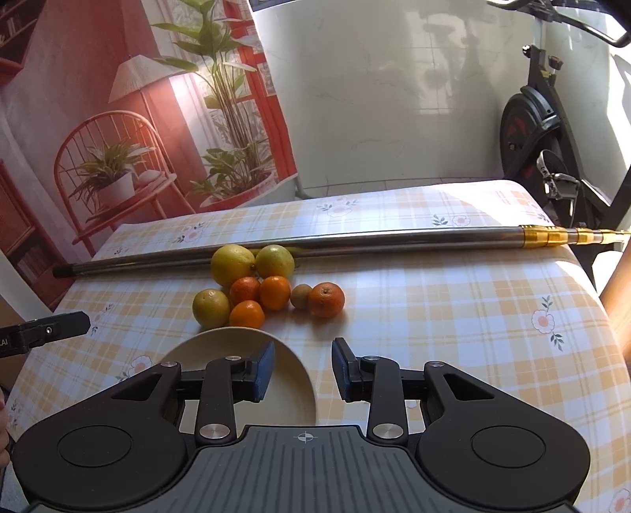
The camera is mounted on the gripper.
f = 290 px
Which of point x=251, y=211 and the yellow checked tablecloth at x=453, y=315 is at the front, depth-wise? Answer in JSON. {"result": "yellow checked tablecloth at x=453, y=315"}
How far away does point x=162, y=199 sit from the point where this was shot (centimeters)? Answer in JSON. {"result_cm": 95.8}
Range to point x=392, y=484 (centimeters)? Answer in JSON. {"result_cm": 4.1}
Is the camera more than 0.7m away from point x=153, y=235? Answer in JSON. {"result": false}
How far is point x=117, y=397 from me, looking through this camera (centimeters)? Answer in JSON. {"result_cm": 6.6}
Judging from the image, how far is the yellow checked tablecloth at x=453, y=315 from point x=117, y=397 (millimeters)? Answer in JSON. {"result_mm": 286}
